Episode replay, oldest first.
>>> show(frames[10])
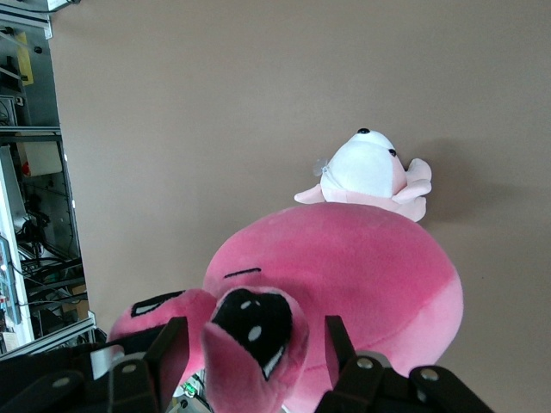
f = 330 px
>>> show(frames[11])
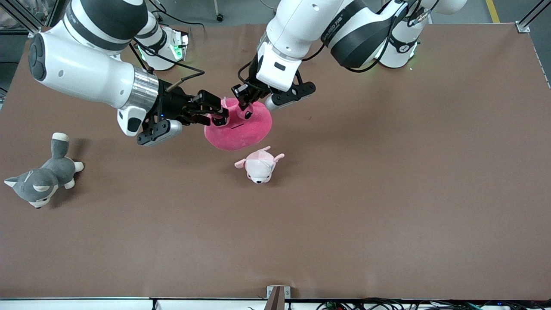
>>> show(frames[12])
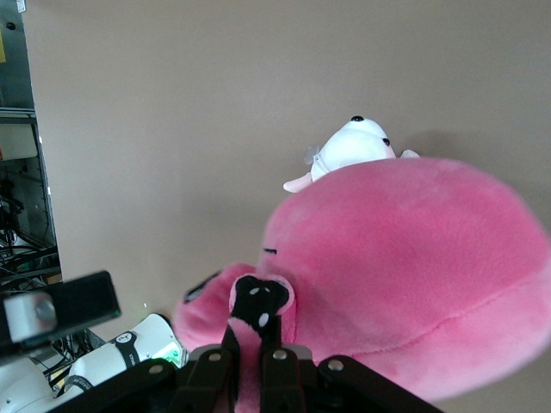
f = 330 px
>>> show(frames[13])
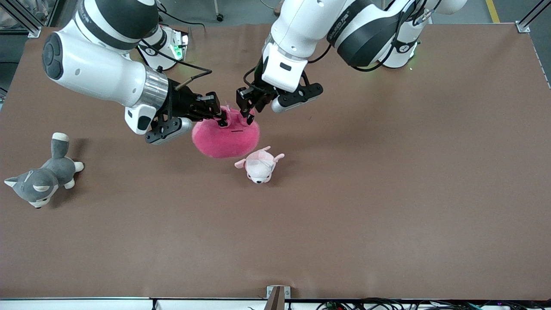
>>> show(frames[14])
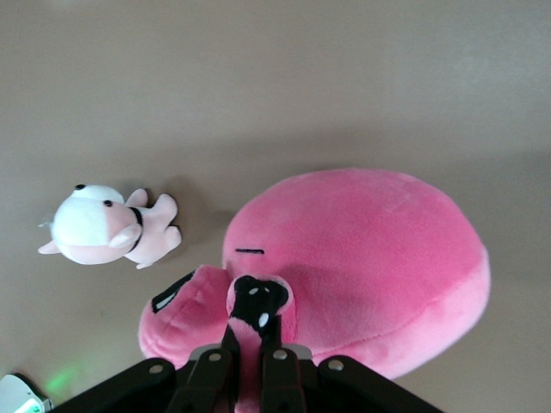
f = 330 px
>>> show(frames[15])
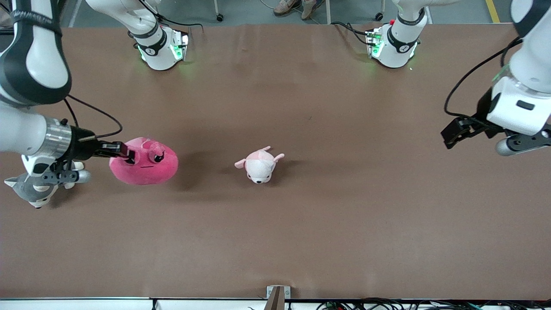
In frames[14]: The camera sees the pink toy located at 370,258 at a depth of 18.7 centimeters.
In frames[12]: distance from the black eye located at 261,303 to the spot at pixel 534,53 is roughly 45.3 centimeters
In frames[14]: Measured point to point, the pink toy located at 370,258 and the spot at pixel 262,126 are 32.6 centimeters apart.
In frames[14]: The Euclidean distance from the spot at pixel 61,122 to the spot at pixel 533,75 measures 71.5 centimeters.
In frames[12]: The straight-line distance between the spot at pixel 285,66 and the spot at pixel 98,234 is 86.1 centimeters.
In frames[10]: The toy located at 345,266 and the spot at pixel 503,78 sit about 39.3 centimeters from each other.
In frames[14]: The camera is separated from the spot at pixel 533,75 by 34.9 centimeters.
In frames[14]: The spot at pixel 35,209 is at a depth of 70.0 centimeters.
